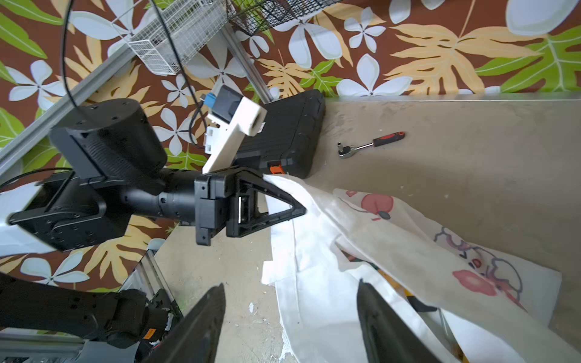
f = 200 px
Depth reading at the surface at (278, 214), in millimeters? approx. 226 mm
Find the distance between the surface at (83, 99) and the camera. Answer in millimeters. approx. 506 mm
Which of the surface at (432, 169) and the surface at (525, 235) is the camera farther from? the surface at (432, 169)
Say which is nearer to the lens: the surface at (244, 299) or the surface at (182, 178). the surface at (182, 178)
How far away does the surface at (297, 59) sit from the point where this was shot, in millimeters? approx. 671 mm
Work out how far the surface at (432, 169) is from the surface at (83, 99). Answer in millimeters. approx. 817 mm
